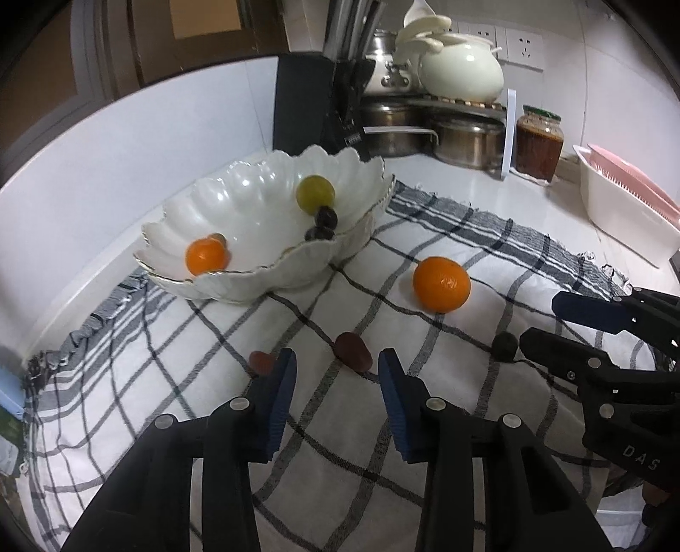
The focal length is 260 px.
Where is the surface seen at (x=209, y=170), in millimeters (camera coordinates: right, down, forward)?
(-210, -196, 362)

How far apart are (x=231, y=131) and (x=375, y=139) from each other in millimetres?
264

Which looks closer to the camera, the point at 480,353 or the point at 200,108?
the point at 480,353

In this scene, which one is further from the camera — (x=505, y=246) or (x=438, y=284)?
(x=505, y=246)

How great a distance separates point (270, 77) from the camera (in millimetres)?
359

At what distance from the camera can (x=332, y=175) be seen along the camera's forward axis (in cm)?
32.2

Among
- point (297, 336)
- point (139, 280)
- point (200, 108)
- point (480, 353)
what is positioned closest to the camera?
point (480, 353)

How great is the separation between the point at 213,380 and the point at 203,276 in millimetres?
82

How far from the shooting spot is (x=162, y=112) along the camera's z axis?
0.811 feet

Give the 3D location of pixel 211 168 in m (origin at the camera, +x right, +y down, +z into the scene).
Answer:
(-0.207, -0.199, 0.365)

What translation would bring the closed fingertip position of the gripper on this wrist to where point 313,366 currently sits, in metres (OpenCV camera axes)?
(-0.016, 0.019, 0.044)

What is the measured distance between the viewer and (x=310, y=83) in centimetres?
27.0

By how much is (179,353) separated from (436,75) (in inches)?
19.89

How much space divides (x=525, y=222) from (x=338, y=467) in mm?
341

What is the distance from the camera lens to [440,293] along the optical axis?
0.173 meters

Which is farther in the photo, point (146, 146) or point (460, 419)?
point (146, 146)

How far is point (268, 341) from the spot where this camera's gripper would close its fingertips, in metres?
0.082

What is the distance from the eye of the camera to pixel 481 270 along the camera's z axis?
21.7 centimetres

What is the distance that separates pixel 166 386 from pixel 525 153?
0.620 metres

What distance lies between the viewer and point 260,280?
17.0cm

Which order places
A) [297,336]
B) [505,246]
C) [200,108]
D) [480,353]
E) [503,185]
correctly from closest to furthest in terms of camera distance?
[480,353] < [297,336] < [505,246] < [200,108] < [503,185]

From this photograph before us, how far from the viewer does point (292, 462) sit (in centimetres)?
12.8

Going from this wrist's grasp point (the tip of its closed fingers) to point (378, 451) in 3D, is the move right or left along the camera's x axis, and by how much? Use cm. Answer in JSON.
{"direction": "right", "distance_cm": 2.4}

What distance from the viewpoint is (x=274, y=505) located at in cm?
10.8

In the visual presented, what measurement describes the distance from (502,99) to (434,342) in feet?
1.660

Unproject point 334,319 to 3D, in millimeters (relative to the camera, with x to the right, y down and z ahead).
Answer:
(-2, 24, 201)

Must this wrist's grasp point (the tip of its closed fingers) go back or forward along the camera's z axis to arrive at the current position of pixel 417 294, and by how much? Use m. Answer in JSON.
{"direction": "forward", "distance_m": 0.053}
